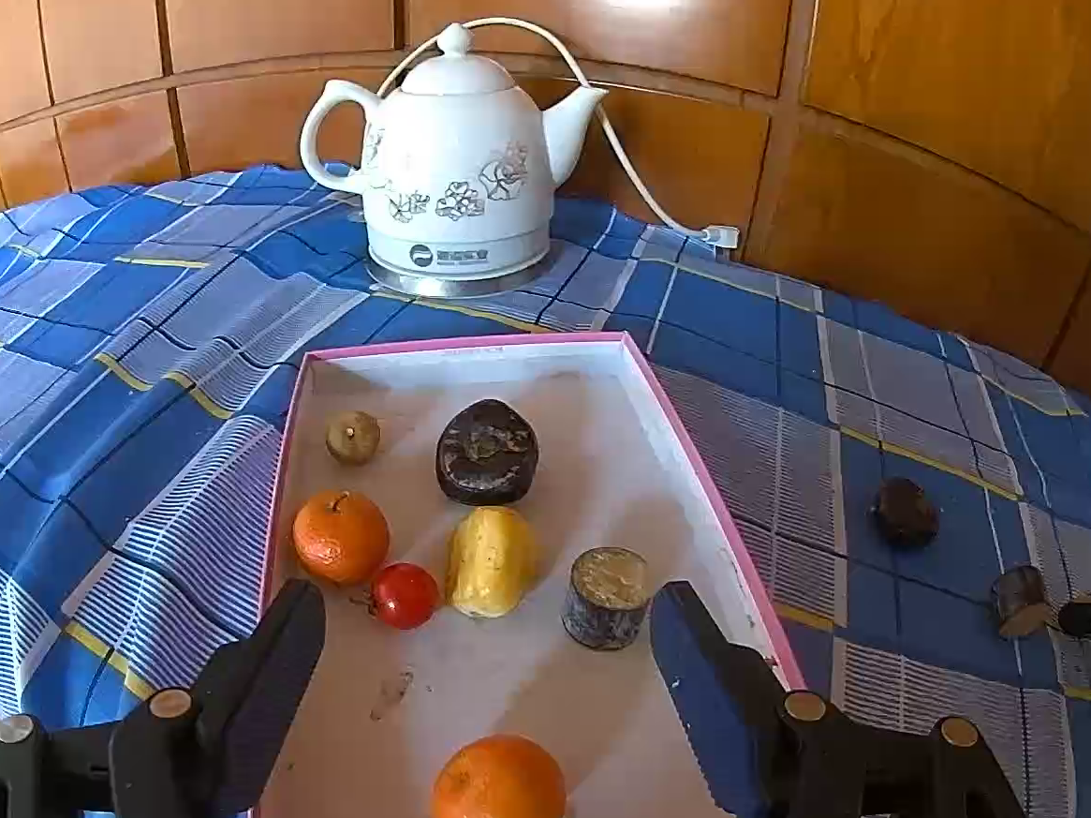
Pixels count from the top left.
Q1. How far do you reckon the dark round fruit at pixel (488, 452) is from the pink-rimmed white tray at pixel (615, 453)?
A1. It comes to 0.075m.

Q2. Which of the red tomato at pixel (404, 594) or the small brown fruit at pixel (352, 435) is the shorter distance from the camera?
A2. It looks like the red tomato is nearer.

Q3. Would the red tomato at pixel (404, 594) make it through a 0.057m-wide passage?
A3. yes

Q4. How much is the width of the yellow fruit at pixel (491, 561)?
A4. 0.035m, roughly.

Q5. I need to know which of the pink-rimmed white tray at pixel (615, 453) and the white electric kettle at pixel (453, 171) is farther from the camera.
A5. The white electric kettle, by depth.

